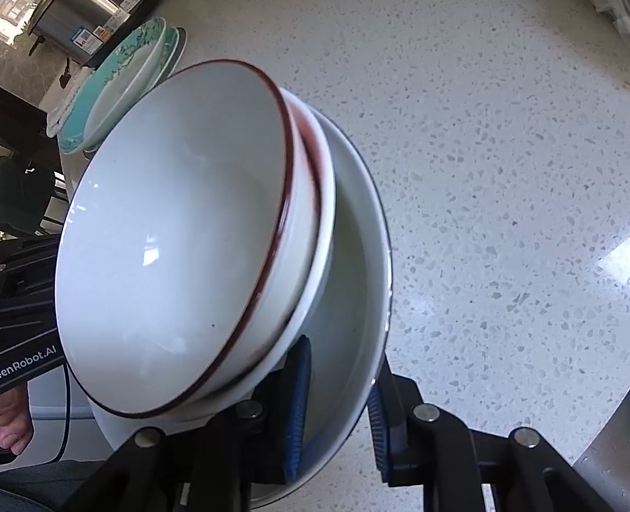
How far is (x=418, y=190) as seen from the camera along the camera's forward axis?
0.16 meters

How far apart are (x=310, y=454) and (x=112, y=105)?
43.6 centimetres

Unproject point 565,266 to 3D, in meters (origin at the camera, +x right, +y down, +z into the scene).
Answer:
(0.111, 0.004, 0.119)

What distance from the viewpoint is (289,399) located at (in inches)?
3.20

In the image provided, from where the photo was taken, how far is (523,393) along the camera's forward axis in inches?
4.50

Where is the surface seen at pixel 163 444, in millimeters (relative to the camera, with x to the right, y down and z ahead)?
(-37, 45, 66)

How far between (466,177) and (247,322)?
5.01 inches

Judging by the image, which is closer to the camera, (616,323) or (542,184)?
(616,323)

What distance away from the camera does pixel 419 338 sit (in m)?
0.14

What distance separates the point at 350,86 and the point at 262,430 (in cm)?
19.8

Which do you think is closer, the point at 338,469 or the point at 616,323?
the point at 616,323

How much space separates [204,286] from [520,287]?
0.457 feet

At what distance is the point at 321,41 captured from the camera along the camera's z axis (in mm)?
221

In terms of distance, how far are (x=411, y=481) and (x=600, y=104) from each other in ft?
0.67

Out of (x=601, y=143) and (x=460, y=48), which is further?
(x=460, y=48)

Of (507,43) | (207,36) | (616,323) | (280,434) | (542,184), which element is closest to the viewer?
(280,434)

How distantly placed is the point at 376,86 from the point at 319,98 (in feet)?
0.13

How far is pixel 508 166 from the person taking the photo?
0.14 m

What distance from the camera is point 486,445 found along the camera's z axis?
0.06 m

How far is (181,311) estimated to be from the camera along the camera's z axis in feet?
0.46

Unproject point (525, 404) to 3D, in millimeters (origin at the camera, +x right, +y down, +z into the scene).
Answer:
(89, 64, 113)

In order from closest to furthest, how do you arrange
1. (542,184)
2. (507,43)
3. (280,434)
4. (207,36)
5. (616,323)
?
(280,434)
(616,323)
(542,184)
(507,43)
(207,36)

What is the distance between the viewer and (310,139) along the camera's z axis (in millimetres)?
94
